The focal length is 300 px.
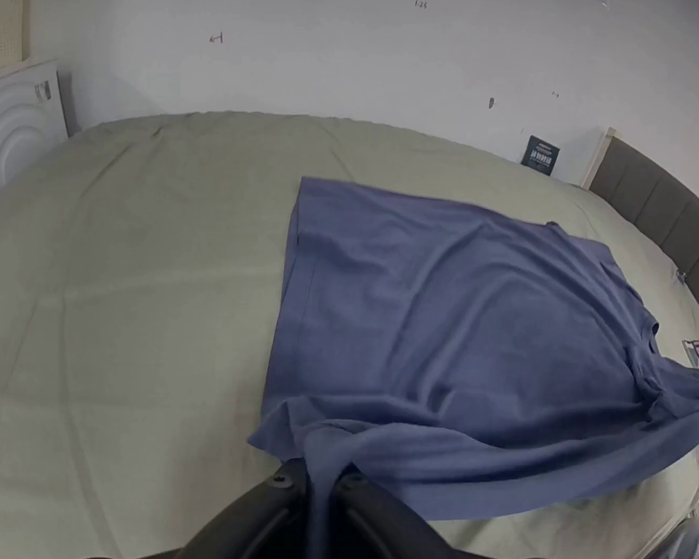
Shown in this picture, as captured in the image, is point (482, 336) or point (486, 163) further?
point (486, 163)

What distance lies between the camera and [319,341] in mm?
221

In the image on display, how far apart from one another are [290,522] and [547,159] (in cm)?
150.4

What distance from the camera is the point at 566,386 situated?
8.94 inches

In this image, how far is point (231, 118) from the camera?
752 millimetres

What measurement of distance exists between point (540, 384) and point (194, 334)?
0.299 metres

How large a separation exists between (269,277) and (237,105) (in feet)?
3.096

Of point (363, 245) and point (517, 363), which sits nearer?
point (517, 363)

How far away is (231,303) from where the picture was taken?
0.243 metres

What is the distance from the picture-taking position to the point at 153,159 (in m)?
0.461

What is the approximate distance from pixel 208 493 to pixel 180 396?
7.1cm

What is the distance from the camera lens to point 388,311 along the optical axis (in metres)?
0.251

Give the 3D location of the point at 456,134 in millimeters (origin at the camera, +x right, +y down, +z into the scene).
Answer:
(411, -563, 1051)

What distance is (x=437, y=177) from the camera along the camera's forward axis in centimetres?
56.8

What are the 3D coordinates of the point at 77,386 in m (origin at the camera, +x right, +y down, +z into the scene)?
(-0.206, 0.073, 0.156)

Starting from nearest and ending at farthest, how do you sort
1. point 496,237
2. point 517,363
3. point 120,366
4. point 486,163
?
point 120,366 → point 517,363 → point 496,237 → point 486,163

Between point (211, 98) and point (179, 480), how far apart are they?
1139 millimetres

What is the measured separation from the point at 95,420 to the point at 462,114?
127.5 cm

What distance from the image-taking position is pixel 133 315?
215 mm

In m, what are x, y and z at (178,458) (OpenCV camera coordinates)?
(-0.106, 0.109, 0.145)

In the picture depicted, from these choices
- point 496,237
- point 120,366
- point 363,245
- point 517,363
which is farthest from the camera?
point 496,237

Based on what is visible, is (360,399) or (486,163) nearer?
(360,399)

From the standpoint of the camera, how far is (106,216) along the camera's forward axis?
314mm
